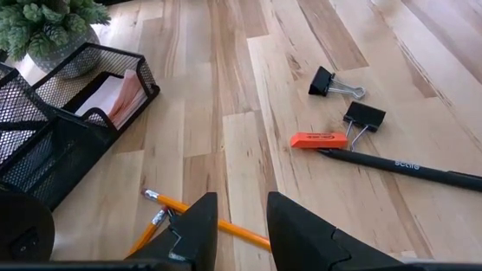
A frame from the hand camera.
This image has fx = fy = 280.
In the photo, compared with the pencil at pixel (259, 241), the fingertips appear higher.
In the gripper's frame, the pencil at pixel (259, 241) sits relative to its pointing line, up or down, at 3.3 in down.
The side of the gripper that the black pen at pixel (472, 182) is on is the right.
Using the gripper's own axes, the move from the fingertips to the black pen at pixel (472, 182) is 7.5 in to the right, 1.5 in down and 4.2 in forward.
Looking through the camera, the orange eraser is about 10.3 in away.
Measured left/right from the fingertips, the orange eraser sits 2.6 in to the right.
